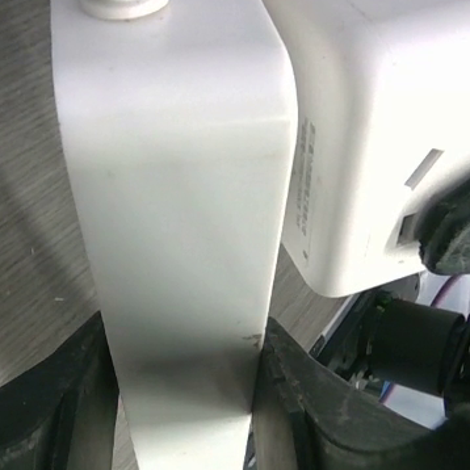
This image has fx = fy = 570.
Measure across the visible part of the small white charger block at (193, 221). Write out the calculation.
True size ≈ 2.9 cm
Edge pixels: (83, 232), (283, 213)
Apparent size = sqrt((283 - 83)^2 + (232 - 213)^2) = 201 px
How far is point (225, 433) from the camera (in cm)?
14.4
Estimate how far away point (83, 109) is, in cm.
6.9
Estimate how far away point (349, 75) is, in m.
0.08
